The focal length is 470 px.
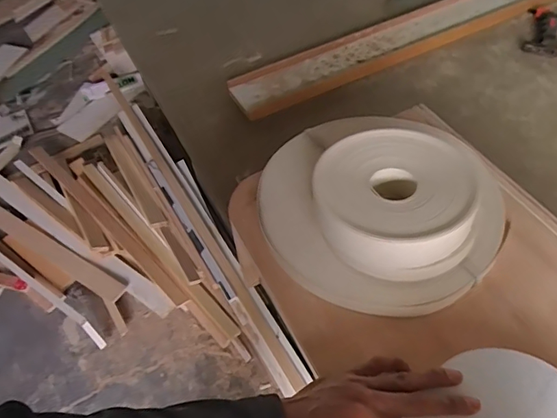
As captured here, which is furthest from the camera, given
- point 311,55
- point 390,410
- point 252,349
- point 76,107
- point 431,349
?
point 76,107

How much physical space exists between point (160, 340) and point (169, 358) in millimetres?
63

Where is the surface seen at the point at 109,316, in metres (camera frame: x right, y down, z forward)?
(-0.546, 0.347, 1.522)

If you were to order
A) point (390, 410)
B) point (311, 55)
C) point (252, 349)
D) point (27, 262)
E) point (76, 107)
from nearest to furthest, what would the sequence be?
1. point (390, 410)
2. point (311, 55)
3. point (252, 349)
4. point (27, 262)
5. point (76, 107)

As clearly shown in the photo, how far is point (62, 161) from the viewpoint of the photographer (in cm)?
198.1

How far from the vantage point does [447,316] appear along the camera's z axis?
0.503 metres

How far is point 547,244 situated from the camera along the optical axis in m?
0.541

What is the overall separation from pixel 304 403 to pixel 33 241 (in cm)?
159.4

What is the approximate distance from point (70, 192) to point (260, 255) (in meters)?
1.440

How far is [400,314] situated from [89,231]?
4.644ft

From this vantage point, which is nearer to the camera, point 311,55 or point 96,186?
point 311,55

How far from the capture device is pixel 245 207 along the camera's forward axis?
1.990 feet

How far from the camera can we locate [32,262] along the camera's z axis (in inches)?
65.41

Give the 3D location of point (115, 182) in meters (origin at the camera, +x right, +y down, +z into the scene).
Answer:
(-0.616, -0.100, 1.775)

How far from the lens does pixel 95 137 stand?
1995mm

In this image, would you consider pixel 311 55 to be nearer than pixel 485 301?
No

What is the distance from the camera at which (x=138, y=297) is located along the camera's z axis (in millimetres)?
1544

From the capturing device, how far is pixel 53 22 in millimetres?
2487

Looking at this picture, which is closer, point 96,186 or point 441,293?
point 441,293

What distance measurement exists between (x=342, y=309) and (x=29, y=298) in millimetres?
1394

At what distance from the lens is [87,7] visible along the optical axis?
2.243 meters

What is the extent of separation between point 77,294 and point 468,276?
1394 millimetres

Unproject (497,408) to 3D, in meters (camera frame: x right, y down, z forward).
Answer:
(0.196, 0.178, 0.420)
